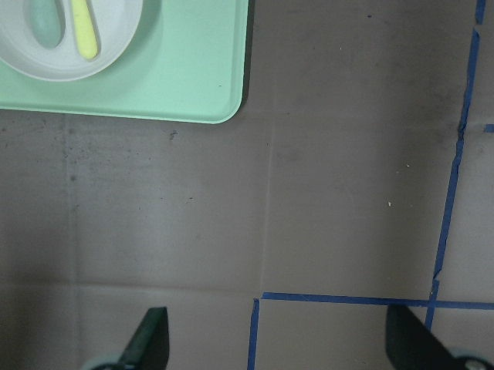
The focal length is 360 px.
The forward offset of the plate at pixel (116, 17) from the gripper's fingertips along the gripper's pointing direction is 271 mm.
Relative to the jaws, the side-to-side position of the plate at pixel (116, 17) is 165 mm to the left.
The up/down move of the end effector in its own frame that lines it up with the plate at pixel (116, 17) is 227 mm up.
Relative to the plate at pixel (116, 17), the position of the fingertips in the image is lower.
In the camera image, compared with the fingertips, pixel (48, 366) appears lower.
